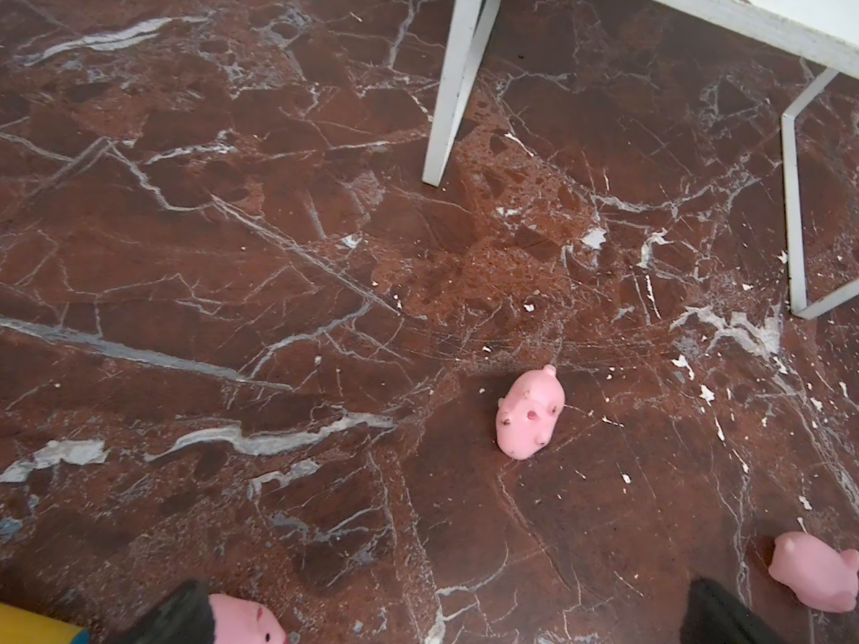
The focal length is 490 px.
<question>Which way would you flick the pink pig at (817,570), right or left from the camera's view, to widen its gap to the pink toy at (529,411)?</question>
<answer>Right</answer>
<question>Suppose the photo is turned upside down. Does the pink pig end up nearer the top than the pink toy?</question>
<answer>Yes</answer>
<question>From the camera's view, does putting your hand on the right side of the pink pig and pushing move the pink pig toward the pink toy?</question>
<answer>Yes</answer>
